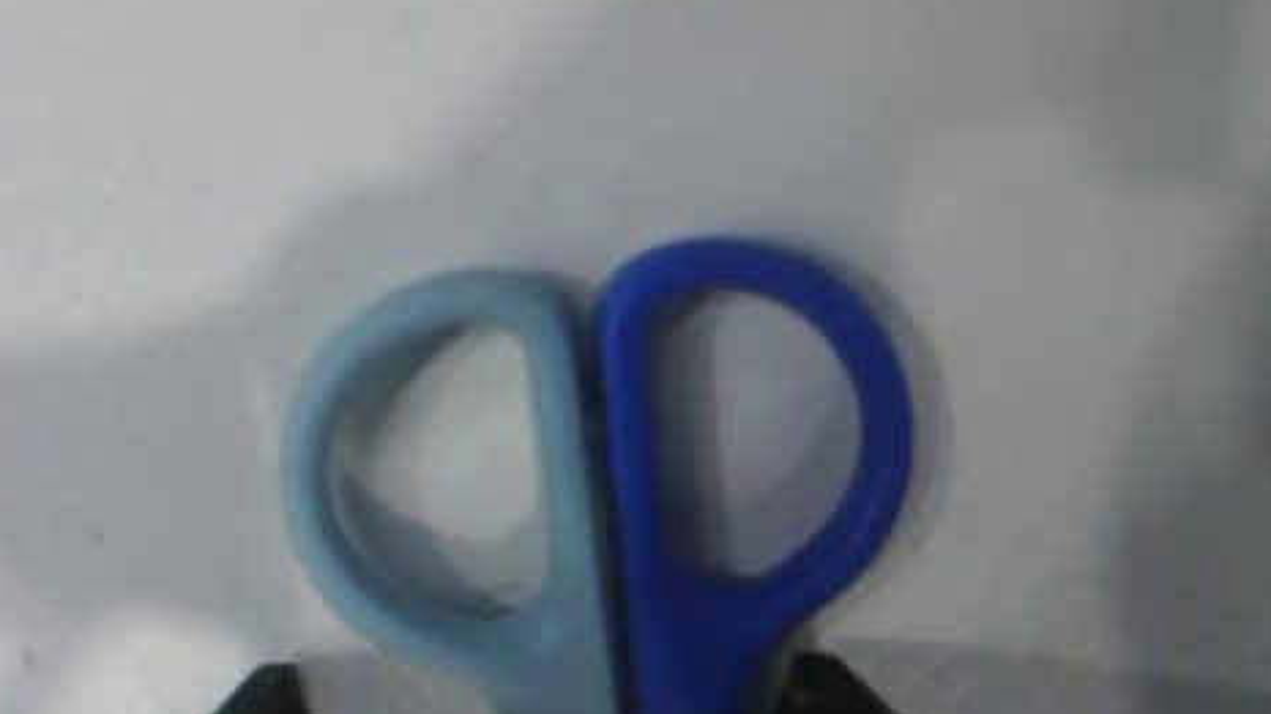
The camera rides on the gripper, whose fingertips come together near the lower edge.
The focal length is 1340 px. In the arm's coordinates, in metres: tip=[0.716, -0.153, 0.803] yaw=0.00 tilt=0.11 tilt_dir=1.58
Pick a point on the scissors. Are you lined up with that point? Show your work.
Scissors: at (624, 679)
Where the gripper would land: (534, 698)
Offset right in the picture ≈ 0.007 m
Offset up in the picture ≈ 0.003 m
Picture right, in the arm's axes = (cos(yaw), sin(yaw)) = (cos(0.00), sin(0.00)) = (1.000, 0.000)
Picture up, in the arm's axes = (-sin(yaw), cos(yaw)) = (0.000, 1.000)
Move = offset right * picture right + offset up * picture up = 0.007 * (1.000, 0.000) + 0.003 * (0.000, 1.000) = (0.007, 0.003) m
Goal = tip + move = (0.716, -0.153) + (0.007, 0.003) = (0.723, -0.150) m
Distance to move = sqrt(0.007^2 + 0.003^2) = 0.008 m
Lined up (within 0.02 m)? 0.008 < 0.02, so yes
